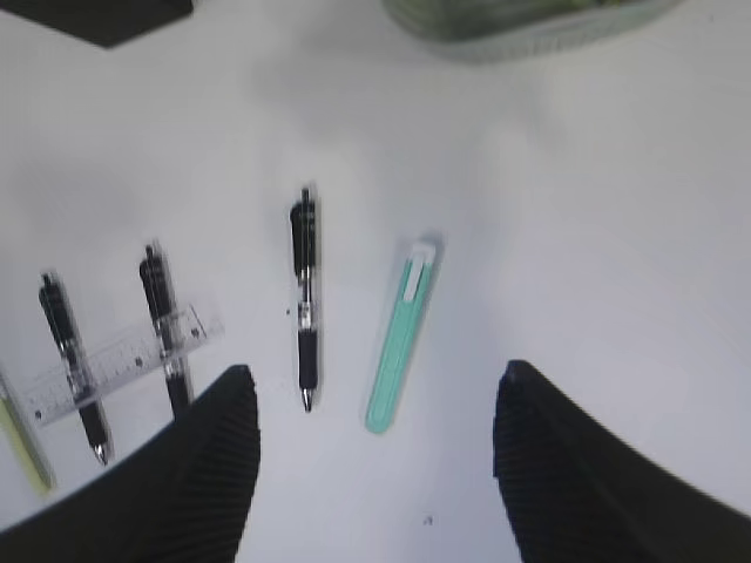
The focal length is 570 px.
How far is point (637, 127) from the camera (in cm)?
31.3
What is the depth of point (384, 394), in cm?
35.4
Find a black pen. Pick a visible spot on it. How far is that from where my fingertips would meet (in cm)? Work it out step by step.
Where the fingertips would meet: pixel (371, 379), depth ≈ 12.1 cm
Black pen: pixel (303, 211), depth ≈ 35.8 cm
Ahead = object depth − fingertip depth = 35.8 − 12.1 = 23.7 cm
Right of the fingertips ≈ -4.5 cm
Down from the fingertips ≈ -5.5 cm
Distance = √(ahead² + right² + down²) = √(23.7² + (-4.5)² + (-5.5)²) = 24.7 cm
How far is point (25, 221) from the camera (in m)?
0.428
